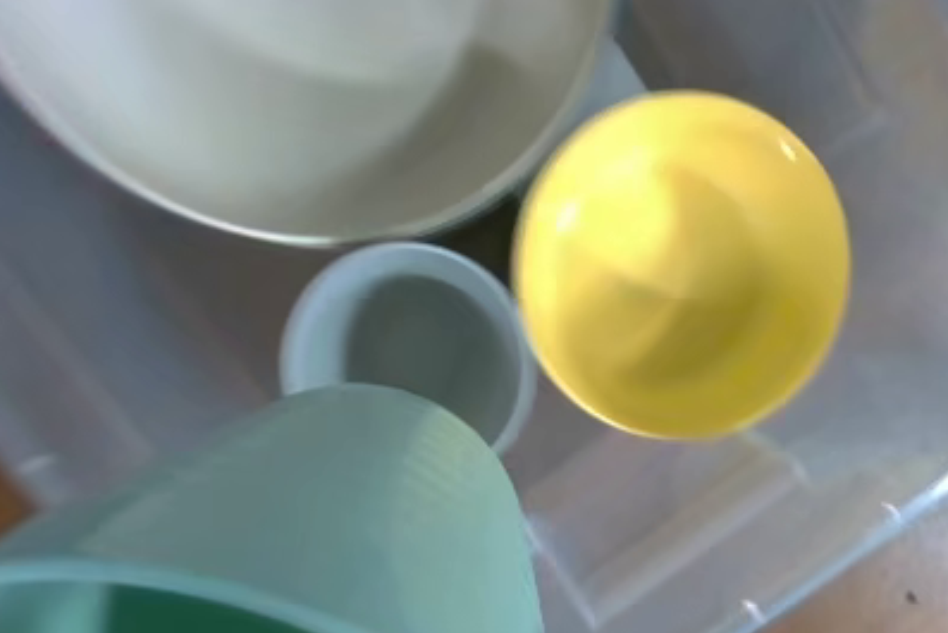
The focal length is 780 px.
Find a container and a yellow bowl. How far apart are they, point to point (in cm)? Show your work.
Container: at (87, 314), depth ≈ 31.9 cm
Yellow bowl: at (681, 242), depth ≈ 31.7 cm
Difference in the image plane ≈ 24.8 cm
Depth difference = 31.9 - 31.7 = 0.2 cm
Straight-line distance = √(difference in the image plane² + depth difference²) = √(24.8² + 0.2²) = 24.8 cm
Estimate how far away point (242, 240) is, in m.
0.32
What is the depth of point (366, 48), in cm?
29.5
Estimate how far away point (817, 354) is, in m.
0.28
